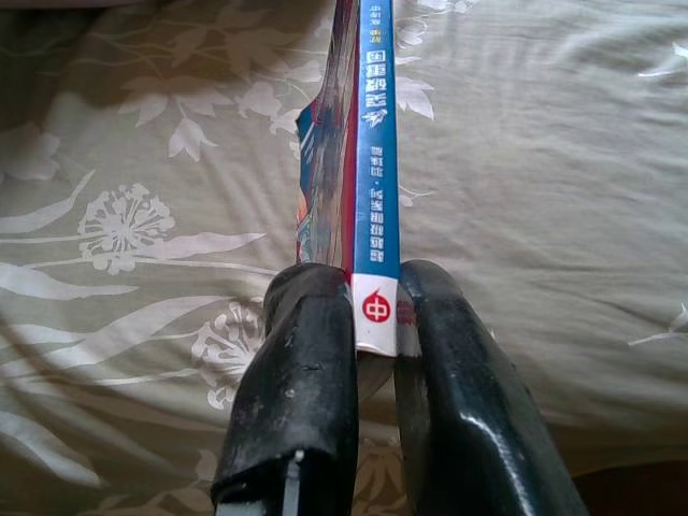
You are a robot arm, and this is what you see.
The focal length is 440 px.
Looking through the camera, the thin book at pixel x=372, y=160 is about 10.0cm away.
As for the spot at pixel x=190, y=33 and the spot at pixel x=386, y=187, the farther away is the spot at pixel x=190, y=33.
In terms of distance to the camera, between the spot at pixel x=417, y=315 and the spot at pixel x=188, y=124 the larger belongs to the spot at pixel x=188, y=124.
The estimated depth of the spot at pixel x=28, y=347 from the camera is 25.9cm.
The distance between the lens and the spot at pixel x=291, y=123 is 31.8cm.
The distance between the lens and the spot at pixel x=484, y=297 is 29.3cm.
